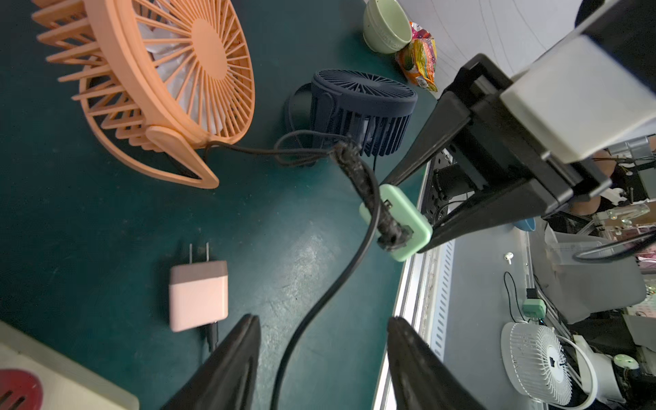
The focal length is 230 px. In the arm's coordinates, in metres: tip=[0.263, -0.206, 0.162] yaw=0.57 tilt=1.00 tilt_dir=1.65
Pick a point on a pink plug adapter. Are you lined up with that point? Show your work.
Pink plug adapter: at (199, 281)
Spot straight below the gripper: (227, 311)
Offset right in the image ≈ -0.031 m
Offset up in the image ≈ 0.022 m
Image right, in the arm's axes = (cos(yaw), sin(yaw)) = (cos(0.57), sin(0.57)) = (0.842, 0.540)
Image up, in the arm's axes = (-sin(yaw), cos(yaw)) = (-0.540, 0.842)
Move = offset right × image right + offset up × image up = -0.031 × (0.842, 0.540) + 0.022 × (-0.540, 0.842) = (-0.038, 0.002) m
Target = tip + move = (0.263, -0.206) + (-0.038, 0.002) = (0.225, -0.204) m
Length of the move = √((-0.038)² + 0.002²) = 0.038 m
Lined up (within 0.02 m)? 0.038 ≥ 0.02, so no
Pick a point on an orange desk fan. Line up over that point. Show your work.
Orange desk fan: at (165, 77)
Spot straight below the gripper: (227, 311)
Offset right in the image ≈ -0.079 m
Offset up in the image ≈ 0.124 m
Image right, in the arm's axes = (cos(yaw), sin(yaw)) = (cos(0.57), sin(0.57)) = (0.842, 0.540)
Image up, in the arm's axes = (-sin(yaw), cos(yaw)) = (-0.540, 0.842)
Move = offset right × image right + offset up × image up = -0.079 × (0.842, 0.540) + 0.124 × (-0.540, 0.842) = (-0.133, 0.062) m
Target = tip + move = (0.263, -0.206) + (-0.133, 0.062) = (0.130, -0.144) m
Length of the move = √((-0.133)² + 0.062²) = 0.147 m
Already lined up (within 0.02 m)? 0.147 ≥ 0.02, so no
